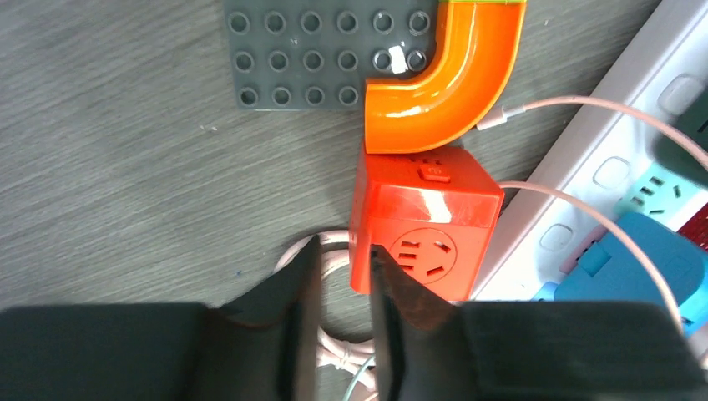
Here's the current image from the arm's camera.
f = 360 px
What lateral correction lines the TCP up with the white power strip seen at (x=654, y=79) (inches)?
5.3 to the right
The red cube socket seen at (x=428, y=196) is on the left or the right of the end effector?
right
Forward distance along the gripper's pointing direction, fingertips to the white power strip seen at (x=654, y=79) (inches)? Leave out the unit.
2.3
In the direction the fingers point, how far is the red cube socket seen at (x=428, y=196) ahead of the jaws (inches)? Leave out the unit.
0.5
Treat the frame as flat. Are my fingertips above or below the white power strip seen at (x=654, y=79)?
below
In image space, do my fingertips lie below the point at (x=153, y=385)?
no
